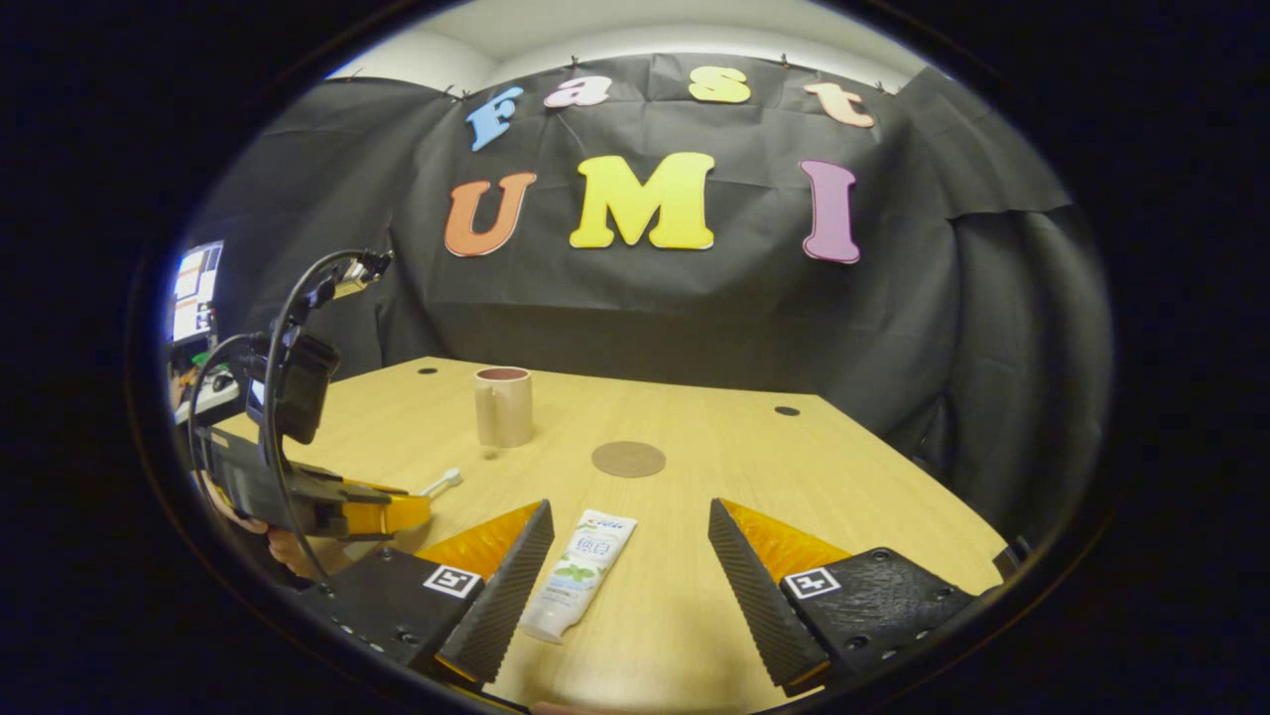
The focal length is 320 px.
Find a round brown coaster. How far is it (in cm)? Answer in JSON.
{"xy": [623, 458], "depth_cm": 38.8}
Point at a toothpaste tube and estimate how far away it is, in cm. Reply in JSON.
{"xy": [553, 597], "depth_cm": 13.9}
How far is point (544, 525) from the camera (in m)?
0.13
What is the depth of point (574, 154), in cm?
67.6
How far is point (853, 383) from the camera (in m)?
0.65
